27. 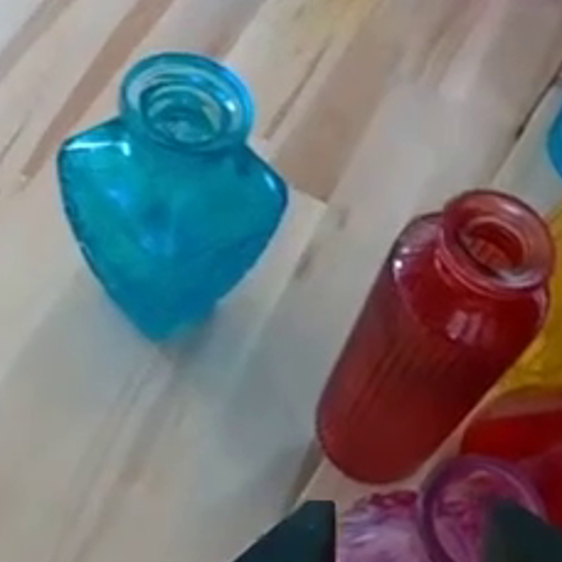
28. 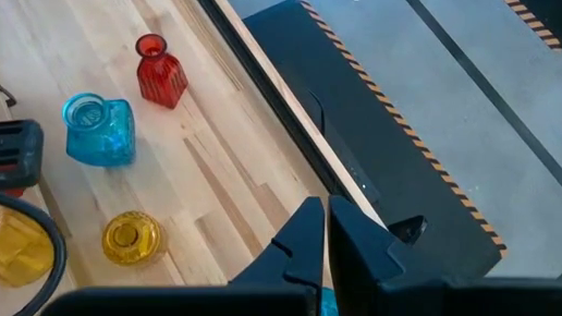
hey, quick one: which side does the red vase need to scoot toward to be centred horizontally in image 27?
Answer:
Left.
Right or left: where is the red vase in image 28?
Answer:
Left.
